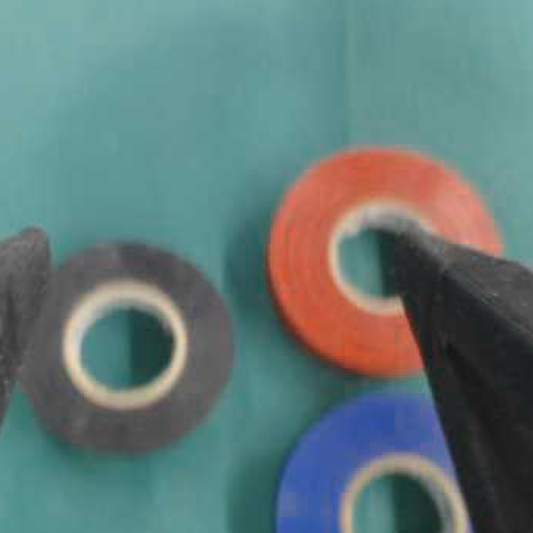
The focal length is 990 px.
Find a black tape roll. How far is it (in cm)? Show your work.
Location: (104, 280)
Edges: (102, 447), (162, 251)
Apparent size = √((162 − 102)² + (447 − 251)²) = 205 px
Real size ≈ 6.3 cm
Depth = focal length × real size ÷ apparent size = 990 × 6.3 ÷ 205 = 30.4 cm
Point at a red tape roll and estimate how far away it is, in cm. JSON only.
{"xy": [361, 188], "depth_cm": 32.5}
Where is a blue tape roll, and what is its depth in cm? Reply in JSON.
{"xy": [378, 435], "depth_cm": 30.2}
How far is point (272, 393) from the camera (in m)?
0.322
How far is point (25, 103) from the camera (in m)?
0.348
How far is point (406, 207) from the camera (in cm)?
32.4
